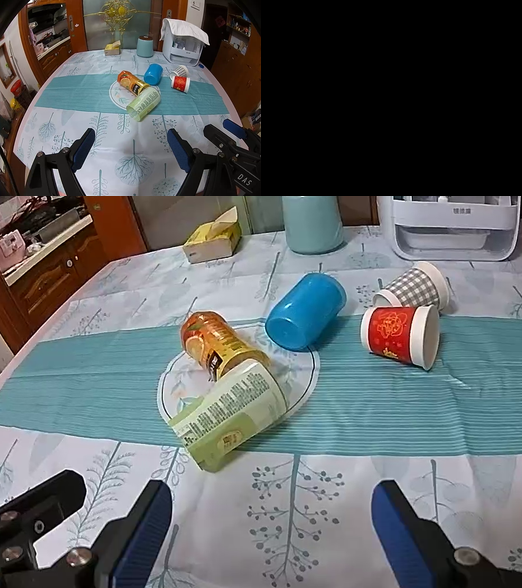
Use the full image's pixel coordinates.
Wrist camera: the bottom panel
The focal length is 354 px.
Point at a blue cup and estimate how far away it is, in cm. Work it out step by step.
Pixel: (305, 309)
Endpoints: (284, 295), (326, 329)
Size in pixels = sqrt((326 - 284)^2 + (329 - 295)^2) = 54 px
True size ≈ 6.5 cm
Depth = focal length * true size / size in pixels = 354 * 6.5 / 54 = 42.6 cm
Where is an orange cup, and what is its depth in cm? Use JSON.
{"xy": [218, 344], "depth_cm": 37.5}
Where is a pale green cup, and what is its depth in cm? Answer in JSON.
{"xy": [233, 416], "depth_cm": 30.8}
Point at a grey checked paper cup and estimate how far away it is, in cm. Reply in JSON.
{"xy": [415, 286], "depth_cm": 39.4}
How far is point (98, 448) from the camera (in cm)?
37.7
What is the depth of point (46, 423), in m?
0.433
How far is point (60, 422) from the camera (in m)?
0.428
